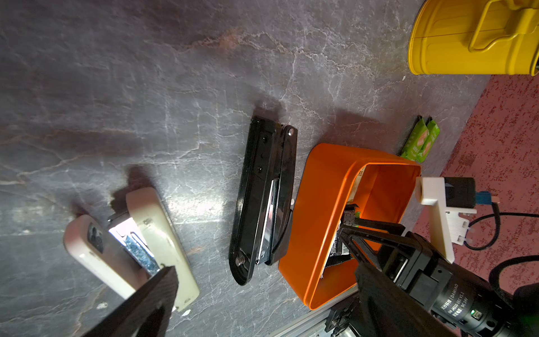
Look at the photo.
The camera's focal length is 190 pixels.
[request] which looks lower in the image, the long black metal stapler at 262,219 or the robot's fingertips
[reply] In the image, the robot's fingertips appear lower than the long black metal stapler at 262,219.
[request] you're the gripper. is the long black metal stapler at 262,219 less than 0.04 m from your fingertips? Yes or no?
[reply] No.
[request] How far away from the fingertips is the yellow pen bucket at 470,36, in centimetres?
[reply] I estimate 30.8 cm.
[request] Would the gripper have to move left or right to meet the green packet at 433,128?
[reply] It's right for the green packet at 433,128.
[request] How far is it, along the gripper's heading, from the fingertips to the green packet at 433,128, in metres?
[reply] 0.303 m.
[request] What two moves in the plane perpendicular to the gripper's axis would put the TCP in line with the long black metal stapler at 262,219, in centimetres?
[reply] Move the gripper 0.4 cm left and 2.5 cm down.
